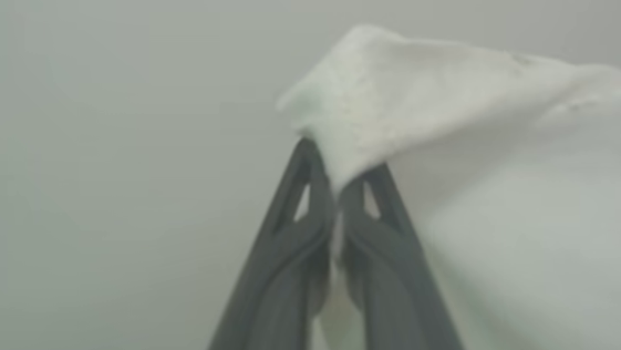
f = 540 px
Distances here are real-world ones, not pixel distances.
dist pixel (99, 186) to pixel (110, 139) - 4.8 cm
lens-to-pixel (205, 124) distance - 45.7 cm
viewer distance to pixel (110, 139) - 45.5 cm
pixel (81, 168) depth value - 46.7 cm
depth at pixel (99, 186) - 47.7 cm
